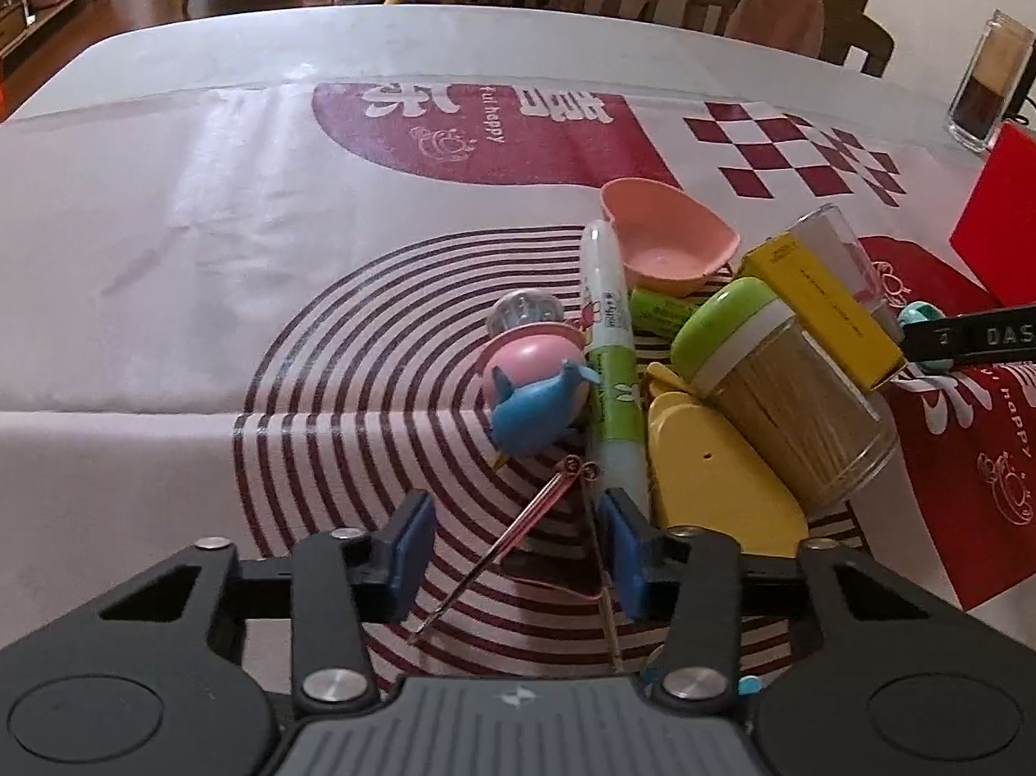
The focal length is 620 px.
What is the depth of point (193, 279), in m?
0.24
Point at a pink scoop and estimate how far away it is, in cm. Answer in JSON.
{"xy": [676, 241], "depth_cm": 28.8}
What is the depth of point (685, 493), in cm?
18.0
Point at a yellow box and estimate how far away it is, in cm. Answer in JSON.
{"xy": [785, 263], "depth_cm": 22.0}
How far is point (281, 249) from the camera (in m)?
0.26
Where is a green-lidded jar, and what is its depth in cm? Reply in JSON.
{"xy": [744, 353], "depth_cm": 18.9}
